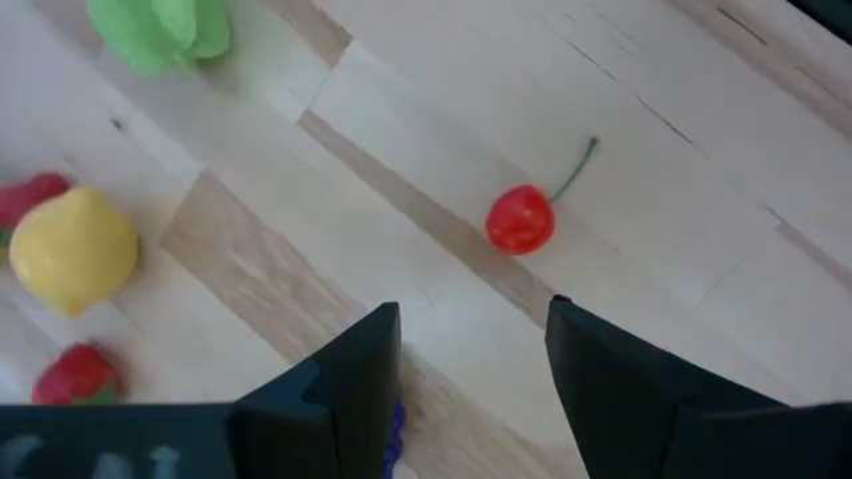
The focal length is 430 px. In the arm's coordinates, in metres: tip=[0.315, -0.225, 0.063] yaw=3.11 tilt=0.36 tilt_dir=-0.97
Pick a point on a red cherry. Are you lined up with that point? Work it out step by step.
Red cherry: at (518, 218)
Going straight down, the gripper lands at: (492, 280)
Error right in the picture ≈ 0.011 m
Error up in the picture ≈ 0.026 m
Picture right, in the arm's axes = (cos(yaw), sin(yaw)) = (cos(3.11), sin(3.11)) = (-1.000, 0.032)
Picture up, in the arm's axes = (-sin(yaw), cos(yaw)) = (-0.032, -1.000)
Move = error right * picture right + error up * picture up = 0.011 * (-1.000, 0.032) + 0.026 * (-0.032, -1.000) = (-0.012, -0.026) m
Target = tip + move = (0.315, -0.225) + (-0.012, -0.026) = (0.303, -0.251) m
Length of the move = sqrt((-0.012)^2 + (-0.026)^2) = 0.029 m
Lined up (within 0.02 m)? 0.029 >= 0.02, so no
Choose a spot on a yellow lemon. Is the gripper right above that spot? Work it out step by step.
Yellow lemon: at (73, 246)
Going straight down, the gripper lands at: (492, 280)
Error right in the picture ≈ -0.169 m
Error up in the picture ≈ 0.015 m
Picture right, in the arm's axes = (cos(yaw), sin(yaw)) = (cos(3.11), sin(3.11)) = (-1.000, 0.032)
Picture up, in the arm's axes = (-sin(yaw), cos(yaw)) = (-0.032, -1.000)
Move = error right * picture right + error up * picture up = -0.169 * (-1.000, 0.032) + 0.015 * (-0.032, -1.000) = (0.169, -0.020) m
Target = tip + move = (0.315, -0.225) + (0.169, -0.020) = (0.484, -0.245) m
Length of the move = sqrt(0.169^2 + (-0.020)^2) = 0.170 m
Lined up (within 0.02 m)? 0.170 >= 0.02, so no
